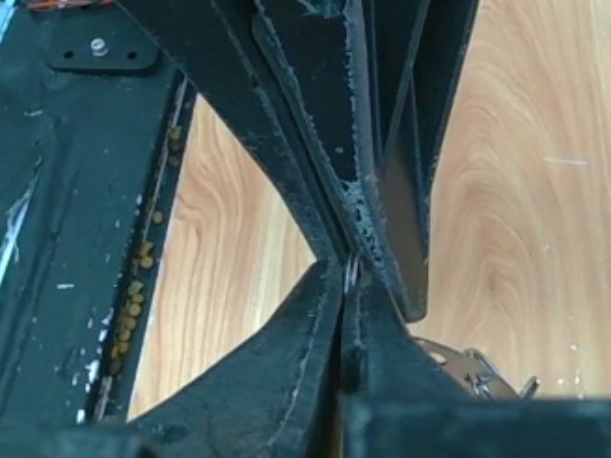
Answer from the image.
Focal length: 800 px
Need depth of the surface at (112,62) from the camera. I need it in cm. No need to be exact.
49 cm from the camera.

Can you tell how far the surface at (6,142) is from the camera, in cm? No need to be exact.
Somewhere near 48 cm.

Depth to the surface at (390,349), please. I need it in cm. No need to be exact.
Around 10 cm.

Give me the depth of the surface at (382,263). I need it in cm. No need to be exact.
Roughly 16 cm from the viewpoint.

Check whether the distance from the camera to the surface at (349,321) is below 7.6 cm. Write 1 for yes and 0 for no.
0

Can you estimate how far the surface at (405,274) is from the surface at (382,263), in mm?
roughly 7 mm

